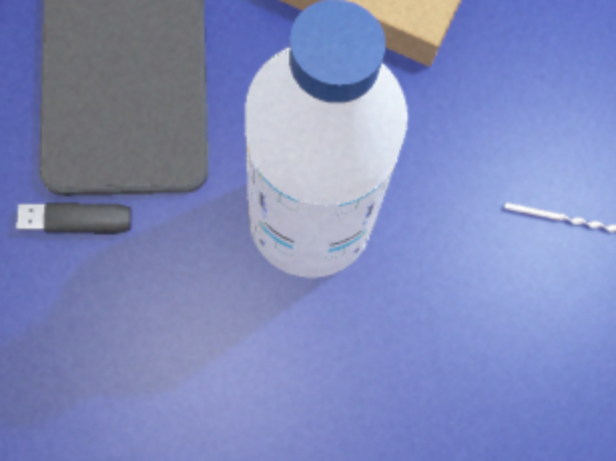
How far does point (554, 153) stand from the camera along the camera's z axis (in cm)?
47.7

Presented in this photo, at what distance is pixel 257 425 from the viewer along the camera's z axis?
427 millimetres

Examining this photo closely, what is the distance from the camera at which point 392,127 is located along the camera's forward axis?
33.7 centimetres

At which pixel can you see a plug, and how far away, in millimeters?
(75, 219), 444 millimeters

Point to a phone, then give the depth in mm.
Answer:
[123,47], 474 mm

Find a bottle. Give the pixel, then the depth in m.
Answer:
(322, 141), 0.324 m

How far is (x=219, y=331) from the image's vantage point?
17.32 inches

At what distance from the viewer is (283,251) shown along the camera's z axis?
1.383ft
